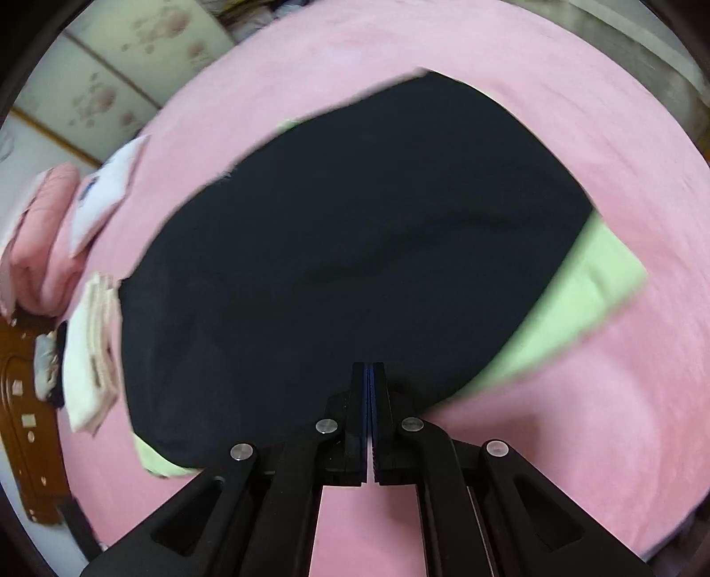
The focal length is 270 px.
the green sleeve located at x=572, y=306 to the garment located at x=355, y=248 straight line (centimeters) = 13.2
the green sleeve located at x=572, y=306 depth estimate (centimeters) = 12.0
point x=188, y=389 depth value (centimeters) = 17.8
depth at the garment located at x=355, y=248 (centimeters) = 15.8
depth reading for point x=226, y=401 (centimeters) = 16.7
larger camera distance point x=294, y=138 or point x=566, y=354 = point x=294, y=138
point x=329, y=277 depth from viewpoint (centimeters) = 16.3
